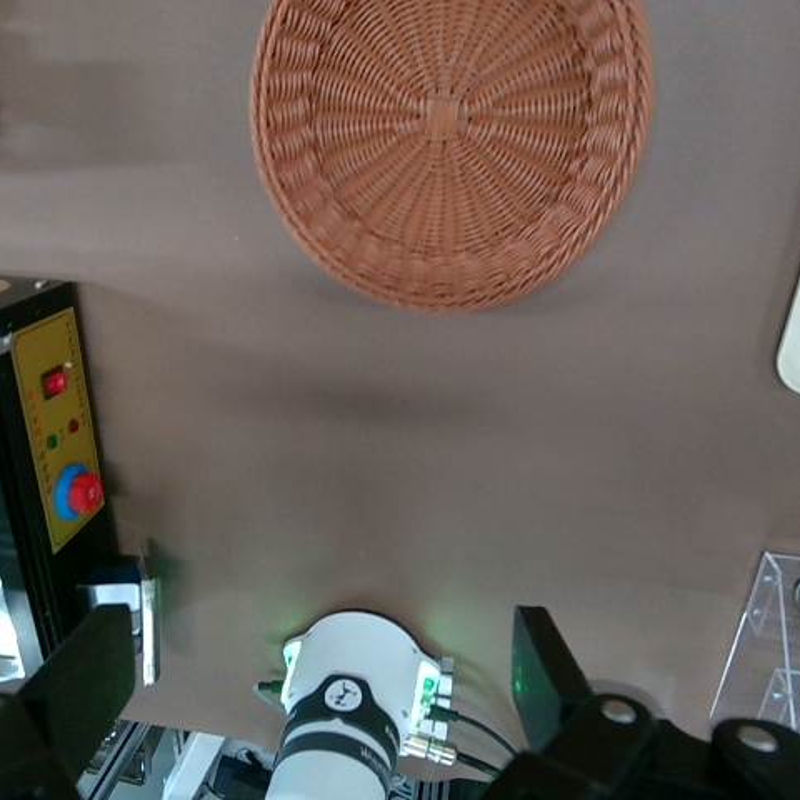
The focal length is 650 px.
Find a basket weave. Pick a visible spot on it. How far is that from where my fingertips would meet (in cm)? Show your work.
Where the fingertips would meet: pixel (328, 615), depth ~ 16.3 cm
Basket weave: pixel (447, 145), depth ~ 52.0 cm
Forward = object depth - fingertip depth = 52.0 - 16.3 = 35.7 cm
Right of the fingertips ~ 7.0 cm
Down from the fingertips ~ -26.4 cm
Straight-line distance = sqrt(forward**2 + right**2 + down**2) = sqrt(35.7**2 + 7.0**2 + (-26.4)**2) = 44.9 cm
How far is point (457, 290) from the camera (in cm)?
53.1
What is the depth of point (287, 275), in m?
0.597
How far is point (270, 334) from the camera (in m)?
0.625
